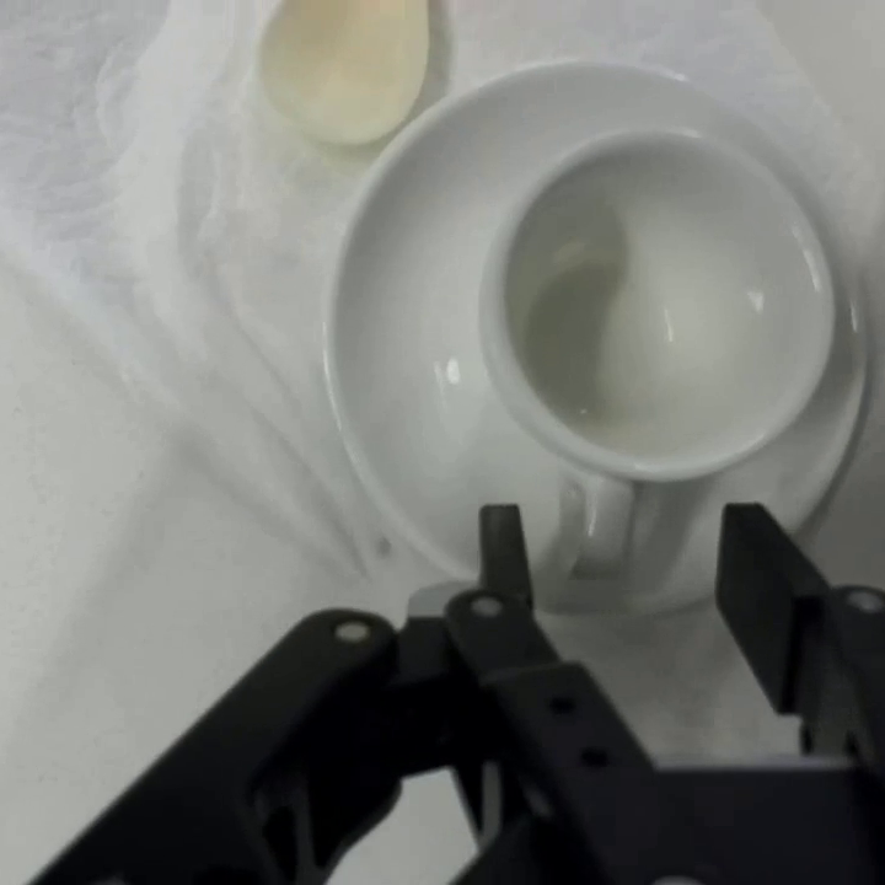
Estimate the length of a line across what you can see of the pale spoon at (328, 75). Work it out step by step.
Actual size ≈ 3.7 cm
Endpoints: (256, 75), (427, 75)
Apparent size = 427 − 256 = 171 px
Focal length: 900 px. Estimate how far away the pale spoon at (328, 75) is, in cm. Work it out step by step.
Distance from the camera = focal length × actual size ÷ apparent size = 900 × 3.7 ÷ 171 = 19.5 cm
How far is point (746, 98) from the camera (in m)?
0.214
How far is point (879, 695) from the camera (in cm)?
9.8
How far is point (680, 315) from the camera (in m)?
0.202
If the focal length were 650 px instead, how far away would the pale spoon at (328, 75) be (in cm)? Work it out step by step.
Distance from the camera = focal length × actual size ÷ apparent size = 650 × 3.7 ÷ 171 = 14.1 cm
